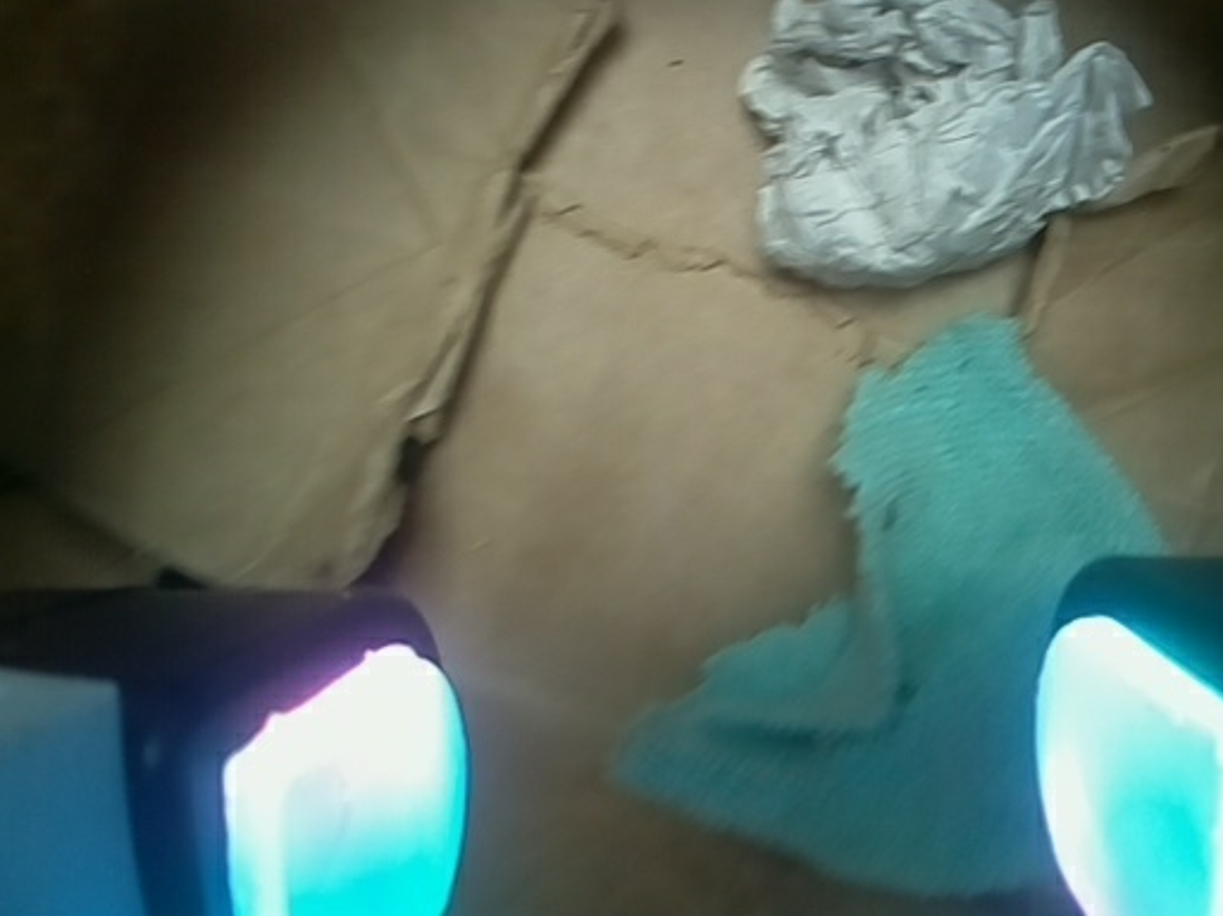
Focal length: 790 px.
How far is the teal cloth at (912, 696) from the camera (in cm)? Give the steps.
Actual size: about 8.9 cm
Edge pixels: (806, 860), (1085, 432)
Size in pixels = sqrt((1085 - 806)^2 + (860 - 432)^2) = 511 px
Depth = focal length * actual size / size in pixels = 790 * 8.9 / 511 = 13.8 cm
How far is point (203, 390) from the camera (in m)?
0.159
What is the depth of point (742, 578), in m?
0.164
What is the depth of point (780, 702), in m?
0.135
